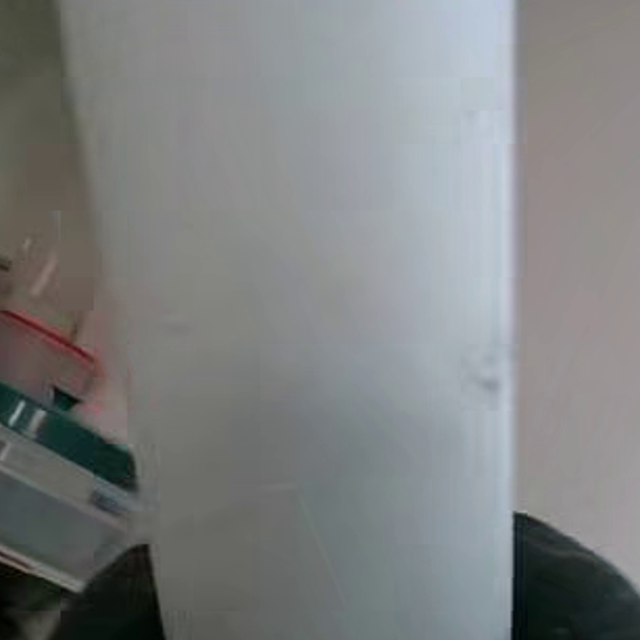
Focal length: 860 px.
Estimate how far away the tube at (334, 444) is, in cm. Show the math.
True size ~ 2.9 cm
Edge pixels: (136, 444), (511, 444)
Size in the image = 511 - 136 = 375 px
Distance = focal length * true size / size in the image = 860 * 2.9 / 375 = 6.7 cm
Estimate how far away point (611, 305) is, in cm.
85.0
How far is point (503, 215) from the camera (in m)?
0.063
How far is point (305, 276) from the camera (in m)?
0.059
